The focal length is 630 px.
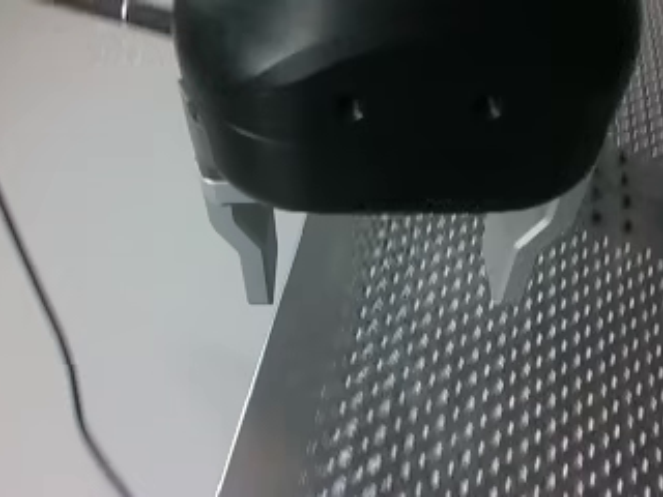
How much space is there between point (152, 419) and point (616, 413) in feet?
1.104

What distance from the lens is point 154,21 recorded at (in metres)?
0.691

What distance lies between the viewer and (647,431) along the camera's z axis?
18.23 inches

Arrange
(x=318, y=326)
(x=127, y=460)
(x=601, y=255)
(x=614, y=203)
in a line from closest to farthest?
(x=127, y=460)
(x=318, y=326)
(x=601, y=255)
(x=614, y=203)

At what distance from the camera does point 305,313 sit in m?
0.476

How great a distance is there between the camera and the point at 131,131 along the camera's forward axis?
0.582 metres

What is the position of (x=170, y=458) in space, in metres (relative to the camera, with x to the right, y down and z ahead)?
(-0.103, 0.135, 0.403)

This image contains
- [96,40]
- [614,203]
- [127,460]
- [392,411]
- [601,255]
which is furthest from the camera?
[96,40]

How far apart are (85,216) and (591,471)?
0.429 meters

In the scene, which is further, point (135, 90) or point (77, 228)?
point (135, 90)

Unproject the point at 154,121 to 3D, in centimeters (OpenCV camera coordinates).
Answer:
(-16.6, -11.9, 59.6)

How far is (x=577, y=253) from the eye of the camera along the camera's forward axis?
1.825ft

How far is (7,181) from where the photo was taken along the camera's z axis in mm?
523

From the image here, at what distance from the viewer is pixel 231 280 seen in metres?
0.492

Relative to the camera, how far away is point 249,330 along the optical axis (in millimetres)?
466

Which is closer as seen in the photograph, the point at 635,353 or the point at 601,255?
the point at 635,353

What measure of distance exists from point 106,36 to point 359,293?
39.8 centimetres

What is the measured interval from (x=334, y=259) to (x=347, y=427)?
0.462 ft

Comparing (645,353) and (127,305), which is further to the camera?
(645,353)

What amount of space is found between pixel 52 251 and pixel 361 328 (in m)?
0.245

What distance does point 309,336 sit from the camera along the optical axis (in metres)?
0.465

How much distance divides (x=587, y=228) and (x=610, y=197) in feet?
0.175

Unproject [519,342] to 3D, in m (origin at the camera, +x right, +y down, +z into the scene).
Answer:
(0.147, 0.074, 0.492)
